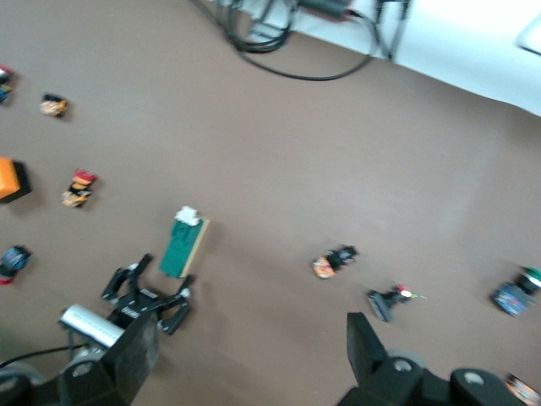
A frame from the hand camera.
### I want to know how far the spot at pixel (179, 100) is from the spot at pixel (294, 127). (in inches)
around 9.6 in

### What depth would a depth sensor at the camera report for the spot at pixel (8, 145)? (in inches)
around 28.7 in

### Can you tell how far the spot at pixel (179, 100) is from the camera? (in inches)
around 25.9 in

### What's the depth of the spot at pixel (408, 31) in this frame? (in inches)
around 22.8 in

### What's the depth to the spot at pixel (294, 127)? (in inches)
around 24.1 in

